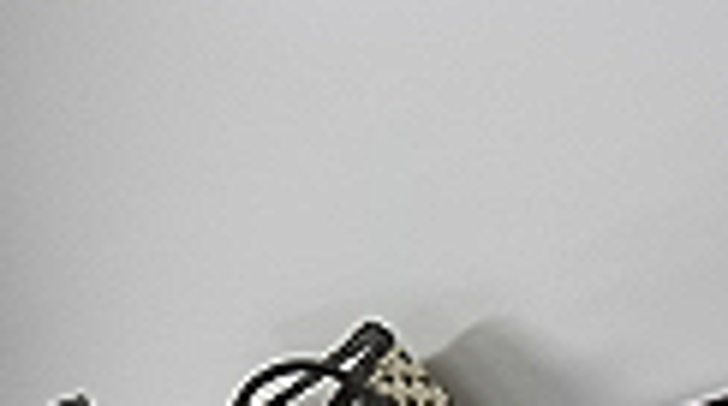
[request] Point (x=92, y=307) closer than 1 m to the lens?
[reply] yes
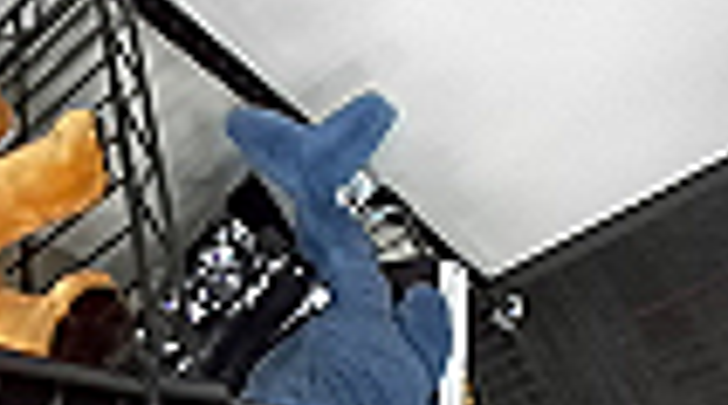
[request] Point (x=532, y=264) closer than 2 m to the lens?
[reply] yes
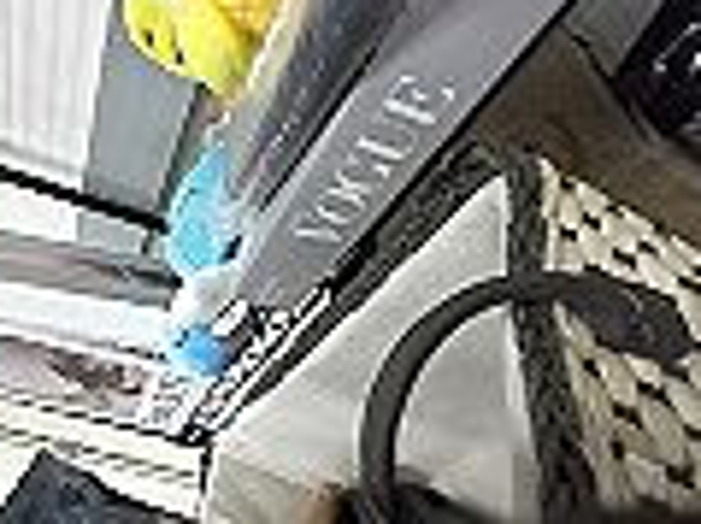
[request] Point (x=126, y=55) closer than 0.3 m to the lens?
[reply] no
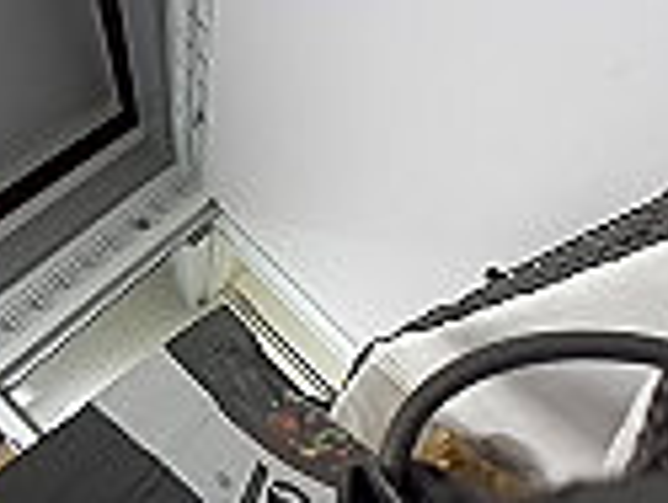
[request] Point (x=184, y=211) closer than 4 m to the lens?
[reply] yes
